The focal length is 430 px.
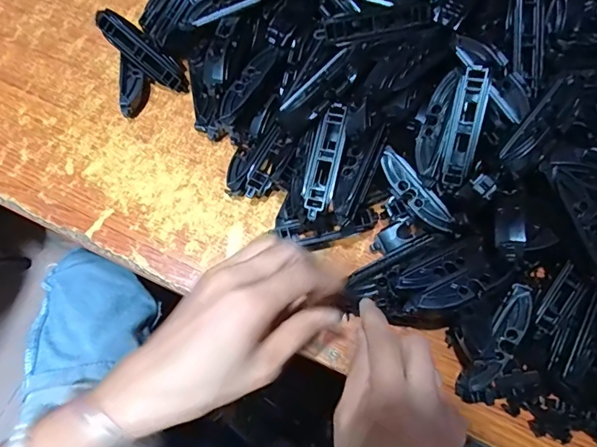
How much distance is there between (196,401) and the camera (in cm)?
21.9

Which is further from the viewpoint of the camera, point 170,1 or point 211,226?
point 170,1

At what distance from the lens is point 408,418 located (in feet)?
0.735

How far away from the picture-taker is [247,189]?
322 mm

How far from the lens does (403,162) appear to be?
1.004ft

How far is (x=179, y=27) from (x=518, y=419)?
0.374m

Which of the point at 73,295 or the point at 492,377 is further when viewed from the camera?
the point at 73,295

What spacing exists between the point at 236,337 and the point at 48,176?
0.729 ft

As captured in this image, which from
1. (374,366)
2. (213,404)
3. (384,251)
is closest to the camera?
(213,404)

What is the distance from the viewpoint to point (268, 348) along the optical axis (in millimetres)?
235

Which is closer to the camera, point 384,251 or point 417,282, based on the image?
point 417,282

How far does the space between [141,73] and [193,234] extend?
0.144 meters

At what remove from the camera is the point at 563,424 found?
0.920 ft

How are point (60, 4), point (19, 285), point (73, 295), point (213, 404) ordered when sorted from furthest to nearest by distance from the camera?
point (19, 285)
point (73, 295)
point (60, 4)
point (213, 404)

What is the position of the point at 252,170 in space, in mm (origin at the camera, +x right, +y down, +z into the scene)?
(-35, -40, 324)

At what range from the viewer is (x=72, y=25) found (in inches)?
15.18

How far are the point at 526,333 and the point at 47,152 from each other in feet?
1.229

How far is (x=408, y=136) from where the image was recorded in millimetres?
309

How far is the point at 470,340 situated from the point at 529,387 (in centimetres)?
6.1

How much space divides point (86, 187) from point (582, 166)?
35.0 centimetres

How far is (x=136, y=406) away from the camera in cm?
22.2

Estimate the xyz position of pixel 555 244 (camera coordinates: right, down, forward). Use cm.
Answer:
(16.6, 1.3, 27.8)

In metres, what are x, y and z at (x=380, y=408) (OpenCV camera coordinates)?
(0.044, 0.098, 0.228)
